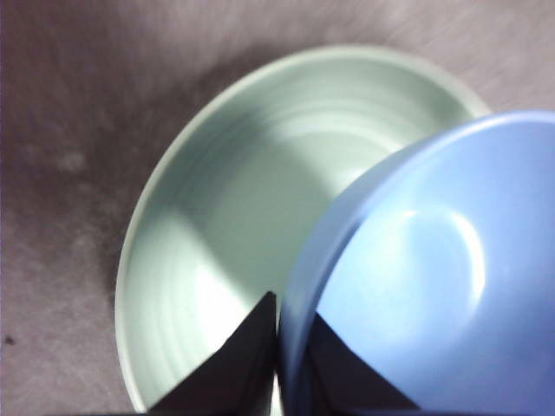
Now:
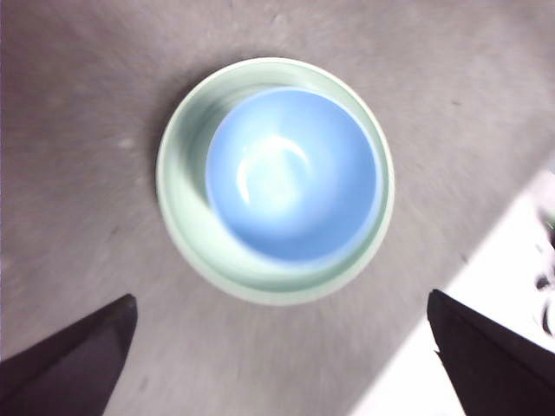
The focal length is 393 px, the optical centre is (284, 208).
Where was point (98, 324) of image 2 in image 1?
on the gripper
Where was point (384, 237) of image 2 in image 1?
hidden
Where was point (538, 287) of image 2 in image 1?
out of view
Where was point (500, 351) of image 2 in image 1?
on the gripper
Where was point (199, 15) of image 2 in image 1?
out of view
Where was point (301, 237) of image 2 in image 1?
hidden
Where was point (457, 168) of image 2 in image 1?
out of view
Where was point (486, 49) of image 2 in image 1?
out of view
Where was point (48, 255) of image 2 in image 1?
out of view
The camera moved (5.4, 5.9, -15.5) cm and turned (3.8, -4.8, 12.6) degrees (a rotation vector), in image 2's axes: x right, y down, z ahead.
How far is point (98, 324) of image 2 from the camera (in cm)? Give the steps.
Match in image 1: it moves with the camera, so can't triangulate
Estimated depth ≈ 10.1 cm
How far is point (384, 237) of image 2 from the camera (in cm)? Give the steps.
Match in image 1: hidden, so can't triangulate
Estimated depth ≈ 37.7 cm
